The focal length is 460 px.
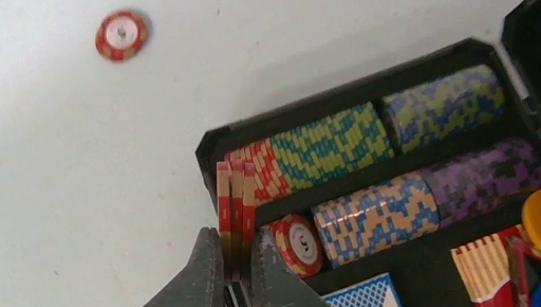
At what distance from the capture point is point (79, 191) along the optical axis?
0.342 metres

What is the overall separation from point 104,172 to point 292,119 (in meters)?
0.154

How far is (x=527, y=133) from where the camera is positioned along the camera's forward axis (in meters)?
0.296

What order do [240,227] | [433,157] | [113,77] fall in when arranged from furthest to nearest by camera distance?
[113,77]
[433,157]
[240,227]

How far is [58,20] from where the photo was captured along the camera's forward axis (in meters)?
0.379

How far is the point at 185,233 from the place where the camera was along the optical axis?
0.333 meters

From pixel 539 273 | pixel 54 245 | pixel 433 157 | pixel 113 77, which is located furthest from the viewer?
pixel 113 77

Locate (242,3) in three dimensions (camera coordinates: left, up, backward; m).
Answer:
(0.024, 0.122, -0.380)

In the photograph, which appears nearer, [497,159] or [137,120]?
[497,159]

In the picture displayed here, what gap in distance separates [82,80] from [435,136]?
0.270 m

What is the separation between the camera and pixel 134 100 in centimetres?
36.0

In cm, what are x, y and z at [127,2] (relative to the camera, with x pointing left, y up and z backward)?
(12.1, 12.6, -38.2)

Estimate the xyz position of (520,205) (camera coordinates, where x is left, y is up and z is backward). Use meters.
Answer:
(-0.151, -0.032, -0.282)

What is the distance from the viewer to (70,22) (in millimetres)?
378

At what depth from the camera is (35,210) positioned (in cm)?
33.8

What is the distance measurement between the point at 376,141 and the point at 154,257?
0.178 metres

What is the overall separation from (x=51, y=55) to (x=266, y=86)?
0.595 ft

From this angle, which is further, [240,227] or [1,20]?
[1,20]

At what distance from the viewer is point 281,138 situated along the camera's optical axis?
286 mm

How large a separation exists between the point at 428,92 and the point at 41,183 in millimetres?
288

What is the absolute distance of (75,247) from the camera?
331mm

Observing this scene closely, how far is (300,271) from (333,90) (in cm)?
11.9

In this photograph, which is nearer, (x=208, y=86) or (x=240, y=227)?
(x=240, y=227)
